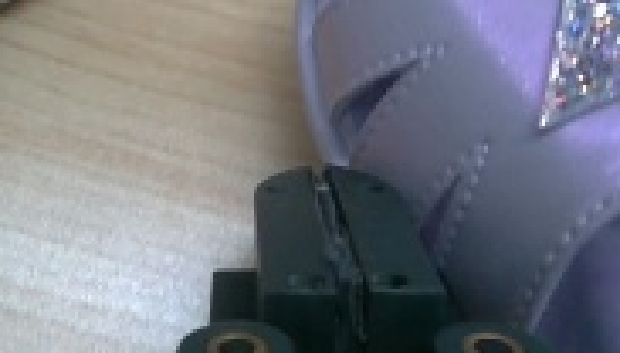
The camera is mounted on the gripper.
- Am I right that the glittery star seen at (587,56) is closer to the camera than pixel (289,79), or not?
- Yes.
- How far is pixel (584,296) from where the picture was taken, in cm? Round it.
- 9 cm.
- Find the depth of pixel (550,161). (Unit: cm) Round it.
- 8 cm.
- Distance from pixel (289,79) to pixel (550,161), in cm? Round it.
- 6 cm.
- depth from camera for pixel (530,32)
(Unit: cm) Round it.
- 9 cm.
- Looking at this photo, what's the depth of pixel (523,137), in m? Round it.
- 0.09 m.
